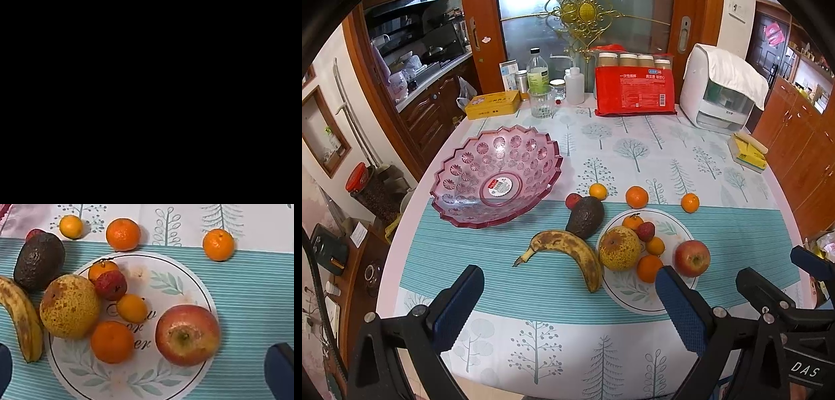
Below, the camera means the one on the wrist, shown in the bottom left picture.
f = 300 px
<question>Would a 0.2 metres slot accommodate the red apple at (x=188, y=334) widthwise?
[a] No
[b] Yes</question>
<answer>[b]</answer>
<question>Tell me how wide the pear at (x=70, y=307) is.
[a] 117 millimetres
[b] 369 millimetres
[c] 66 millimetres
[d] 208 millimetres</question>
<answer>[c]</answer>
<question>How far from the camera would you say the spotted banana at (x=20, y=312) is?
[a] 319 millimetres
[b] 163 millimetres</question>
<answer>[a]</answer>
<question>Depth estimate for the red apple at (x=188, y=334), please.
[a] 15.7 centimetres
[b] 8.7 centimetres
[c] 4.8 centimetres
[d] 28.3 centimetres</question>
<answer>[d]</answer>
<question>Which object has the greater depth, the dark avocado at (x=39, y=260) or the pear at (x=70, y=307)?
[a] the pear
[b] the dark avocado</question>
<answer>[b]</answer>
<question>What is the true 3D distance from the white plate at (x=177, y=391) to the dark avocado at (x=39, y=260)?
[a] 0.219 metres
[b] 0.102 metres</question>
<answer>[a]</answer>
